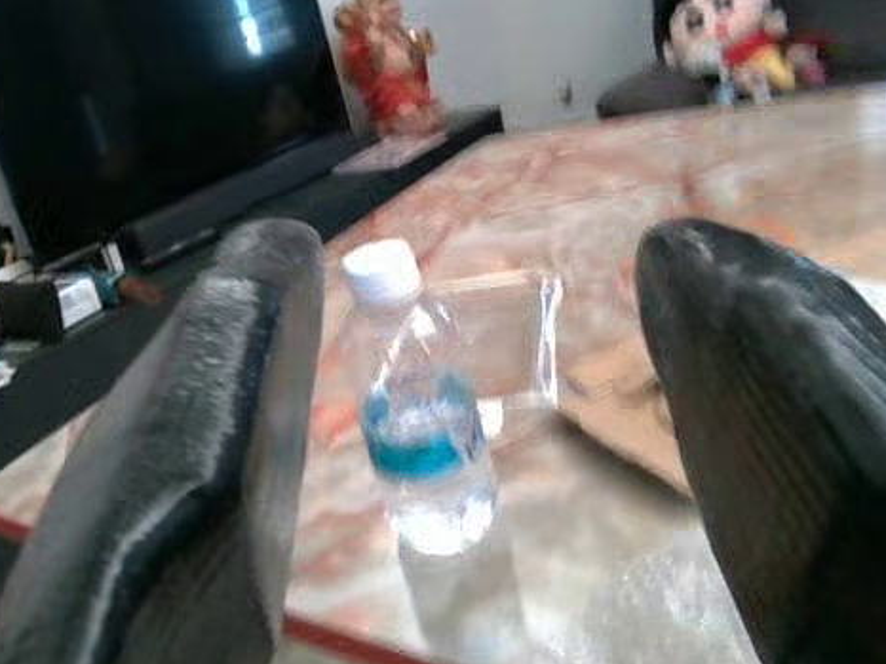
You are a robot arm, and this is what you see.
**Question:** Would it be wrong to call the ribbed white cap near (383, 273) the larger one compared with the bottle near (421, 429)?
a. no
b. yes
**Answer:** b. yes

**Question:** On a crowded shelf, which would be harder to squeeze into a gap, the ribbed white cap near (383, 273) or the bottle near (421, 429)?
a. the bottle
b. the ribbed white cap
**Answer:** a. the bottle

